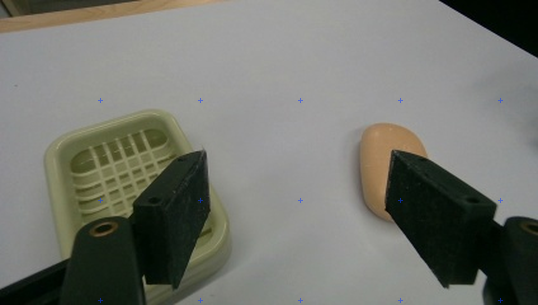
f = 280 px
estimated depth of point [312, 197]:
8.4 inches
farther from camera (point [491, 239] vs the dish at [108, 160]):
the dish at [108, 160]
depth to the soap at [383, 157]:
8.5 inches
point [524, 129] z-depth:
11.5 inches
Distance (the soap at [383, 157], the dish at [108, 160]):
8.1 inches
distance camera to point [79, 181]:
7.1 inches
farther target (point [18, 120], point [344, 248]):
point [18, 120]
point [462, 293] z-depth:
7.2 inches
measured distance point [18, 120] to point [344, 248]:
10.8 inches
